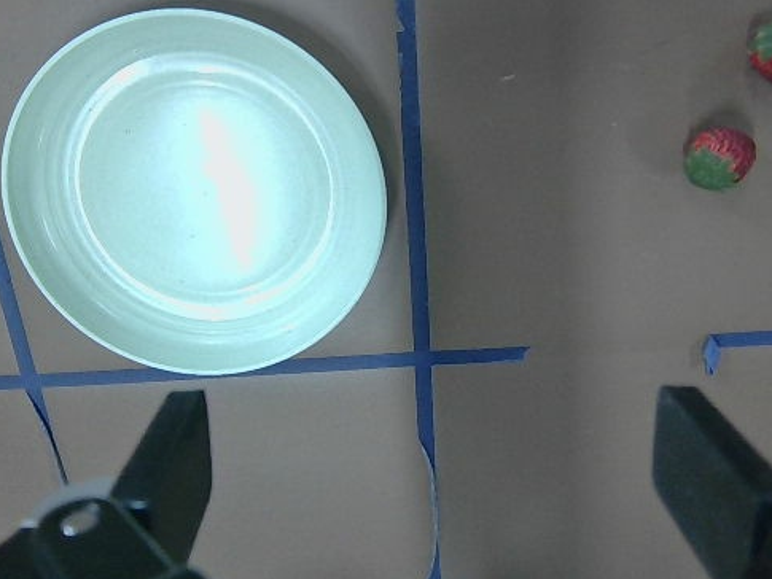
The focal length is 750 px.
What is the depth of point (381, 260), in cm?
41.9
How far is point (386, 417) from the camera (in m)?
0.46
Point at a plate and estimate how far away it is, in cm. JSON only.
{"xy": [193, 183], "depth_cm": 39.7}
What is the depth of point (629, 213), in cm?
40.8
